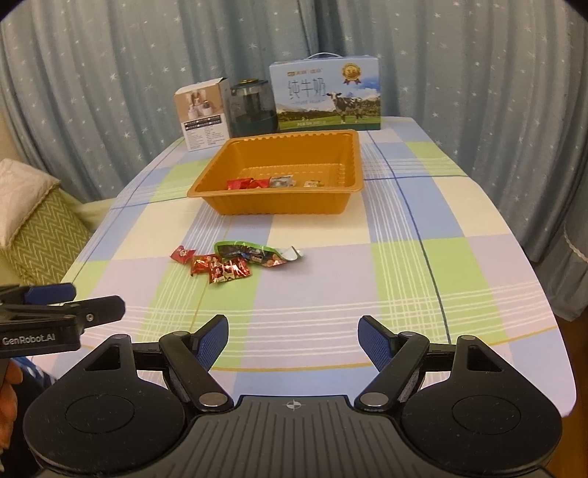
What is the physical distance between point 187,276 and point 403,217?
333 mm

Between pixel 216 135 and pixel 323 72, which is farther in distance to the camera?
pixel 216 135

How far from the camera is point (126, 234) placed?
47.2 centimetres

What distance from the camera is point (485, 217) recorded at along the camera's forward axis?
37.2 cm

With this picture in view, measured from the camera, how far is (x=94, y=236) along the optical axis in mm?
488

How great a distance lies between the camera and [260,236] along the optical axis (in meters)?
0.412

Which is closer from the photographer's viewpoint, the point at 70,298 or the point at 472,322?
the point at 70,298

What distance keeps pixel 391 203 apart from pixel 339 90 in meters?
0.378

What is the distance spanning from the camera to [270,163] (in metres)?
0.553

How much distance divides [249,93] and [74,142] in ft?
3.113

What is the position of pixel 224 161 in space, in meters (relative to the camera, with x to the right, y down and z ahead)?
(-0.137, -0.183, 0.509)

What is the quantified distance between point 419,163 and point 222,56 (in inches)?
28.22

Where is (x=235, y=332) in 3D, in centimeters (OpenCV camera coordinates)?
(-6.6, 8.8, 29.6)

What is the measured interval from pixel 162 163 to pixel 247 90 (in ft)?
1.029

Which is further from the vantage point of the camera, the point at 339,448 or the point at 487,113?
the point at 487,113

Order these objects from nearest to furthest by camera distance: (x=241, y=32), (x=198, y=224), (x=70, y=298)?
(x=70, y=298)
(x=198, y=224)
(x=241, y=32)

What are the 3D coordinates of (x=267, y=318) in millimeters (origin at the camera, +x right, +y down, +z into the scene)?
(-30, 72, 306)

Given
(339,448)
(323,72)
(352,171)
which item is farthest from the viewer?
(323,72)

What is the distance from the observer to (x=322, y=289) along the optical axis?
32.5 cm

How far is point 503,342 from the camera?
0.747ft

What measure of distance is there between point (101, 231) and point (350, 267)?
521mm

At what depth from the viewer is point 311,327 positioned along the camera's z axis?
289 millimetres

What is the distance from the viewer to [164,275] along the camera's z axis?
375 mm
